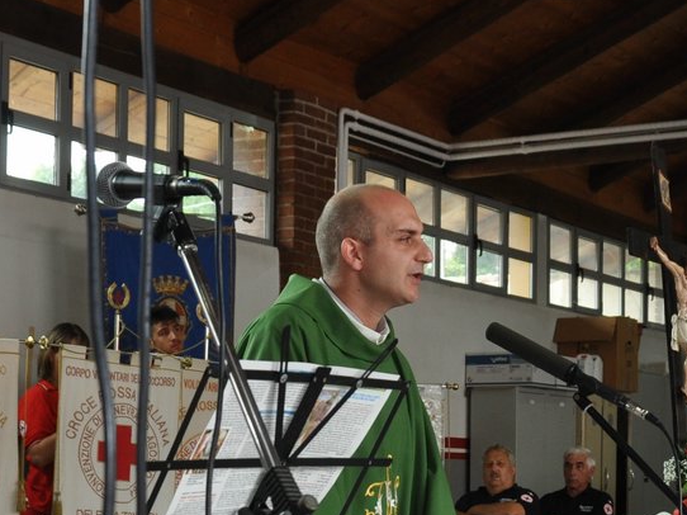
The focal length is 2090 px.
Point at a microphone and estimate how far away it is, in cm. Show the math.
Location: (562, 368)
Edge pixels: (487, 327), (659, 423)
Size in the image = sqrt((659 - 487)^2 + (423 - 327)^2) = 197 px
True size: about 23.8 cm
Depth = focal length * true size / size in the image = 2090 * 23.8 / 197 = 252.5 cm
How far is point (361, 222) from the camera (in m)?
3.294
